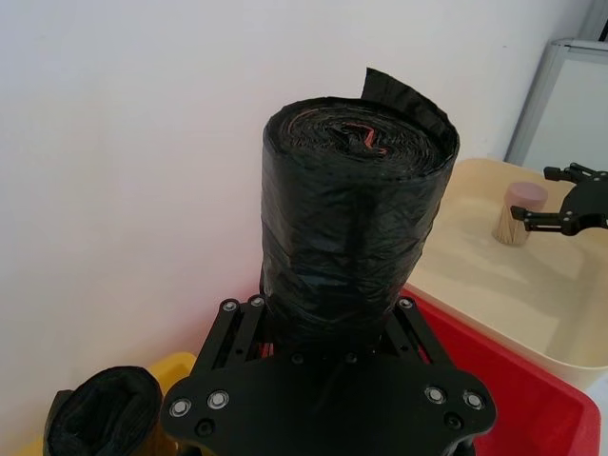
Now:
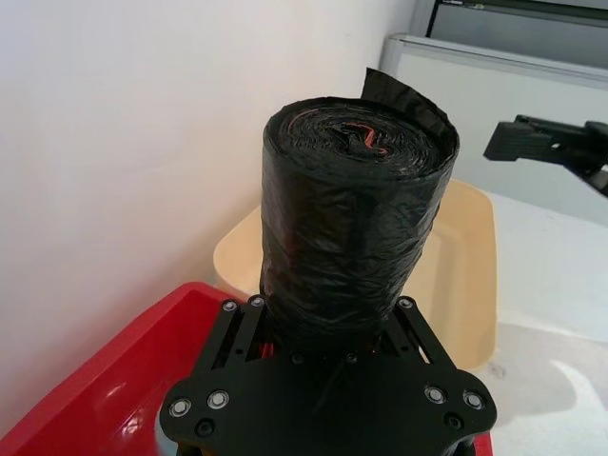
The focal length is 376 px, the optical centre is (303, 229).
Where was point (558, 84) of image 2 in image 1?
out of view
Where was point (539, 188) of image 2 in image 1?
out of view
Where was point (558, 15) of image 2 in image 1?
out of view
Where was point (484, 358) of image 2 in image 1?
[607, 365]
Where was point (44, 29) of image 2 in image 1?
[279, 77]
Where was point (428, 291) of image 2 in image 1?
[560, 304]
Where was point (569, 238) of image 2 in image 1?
out of view
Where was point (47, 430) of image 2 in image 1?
hidden
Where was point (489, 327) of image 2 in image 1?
out of view
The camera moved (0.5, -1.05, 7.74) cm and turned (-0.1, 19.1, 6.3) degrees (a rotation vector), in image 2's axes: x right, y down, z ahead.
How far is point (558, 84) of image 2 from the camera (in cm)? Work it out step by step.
Match in image 1: out of view, so can't triangulate
Depth ~ 64.5 cm
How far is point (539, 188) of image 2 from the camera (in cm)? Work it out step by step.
Match in image 1: out of view, so can't triangulate
Depth ~ 71.1 cm
